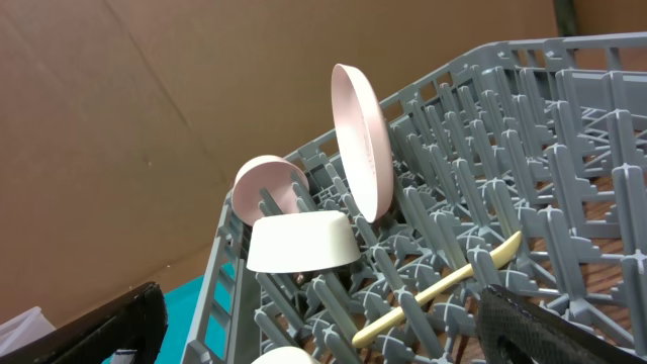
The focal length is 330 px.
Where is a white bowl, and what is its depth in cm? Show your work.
Location: (304, 242)
Edge pixels: (250, 247), (353, 237)
Size in pixels = √((353 − 250)² + (247 − 237)²) = 103 px
True size ≈ 10.3 cm
Distance = focal length × true size ÷ size in pixels = 330 × 10.3 ÷ 103 = 33.0 cm
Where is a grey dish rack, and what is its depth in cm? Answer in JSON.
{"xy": [529, 130], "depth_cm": 37.6}
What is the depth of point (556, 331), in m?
0.07
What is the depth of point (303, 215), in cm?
32.8
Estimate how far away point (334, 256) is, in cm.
29.6
